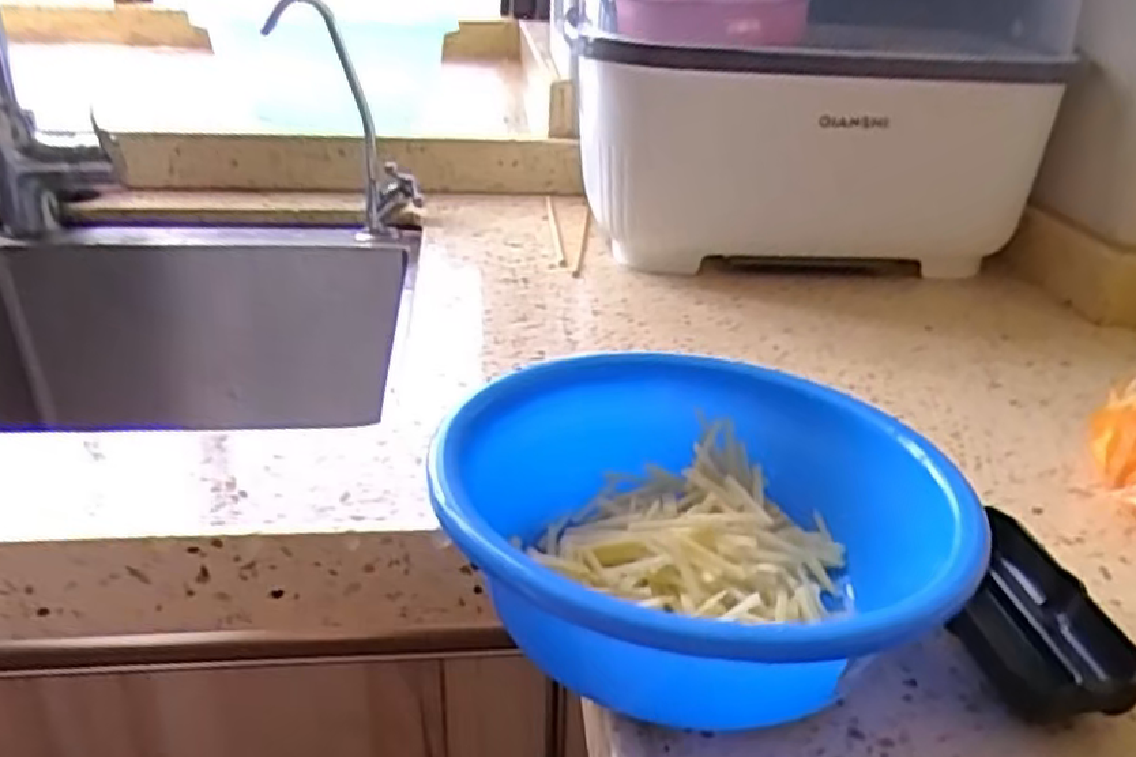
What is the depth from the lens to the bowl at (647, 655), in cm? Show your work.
Edge pixels: (445, 532), (992, 536)
Actual size across the view ≈ 20.9 cm
Size in pixels = √((992 − 445)² + (536 − 532)²) = 547 px
Focal length ≈ 950 px
Distance = focal length × actual size ÷ size in pixels = 950 × 20.9 ÷ 547 = 36.3 cm
